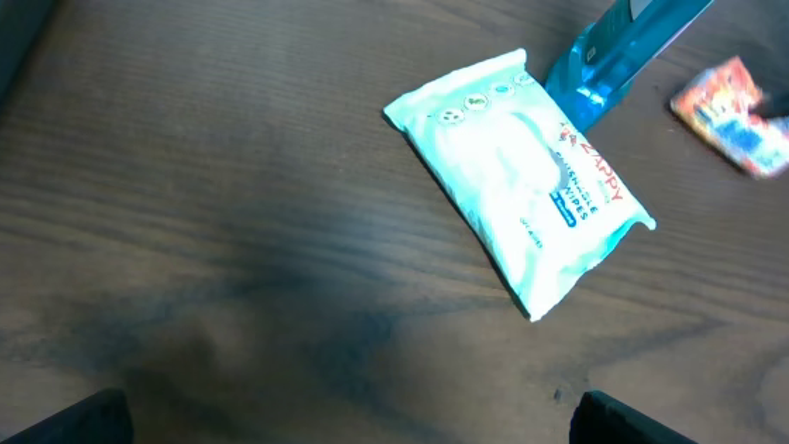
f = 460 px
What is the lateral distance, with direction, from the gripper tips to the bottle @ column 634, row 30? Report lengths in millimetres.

right by 138 millimetres

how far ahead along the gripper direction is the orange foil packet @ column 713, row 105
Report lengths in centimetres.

around 23.3 centimetres

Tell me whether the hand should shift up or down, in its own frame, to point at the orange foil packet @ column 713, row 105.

up

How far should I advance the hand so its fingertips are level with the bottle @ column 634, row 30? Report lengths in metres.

around 0.173 metres

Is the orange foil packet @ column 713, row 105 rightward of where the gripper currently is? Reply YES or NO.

YES

